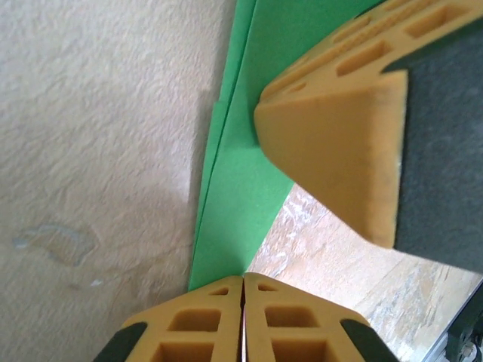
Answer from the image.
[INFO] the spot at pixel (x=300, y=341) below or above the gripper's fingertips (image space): Below.
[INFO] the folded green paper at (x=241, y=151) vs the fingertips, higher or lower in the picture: Higher.
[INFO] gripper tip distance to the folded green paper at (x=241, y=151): 4 centimetres.
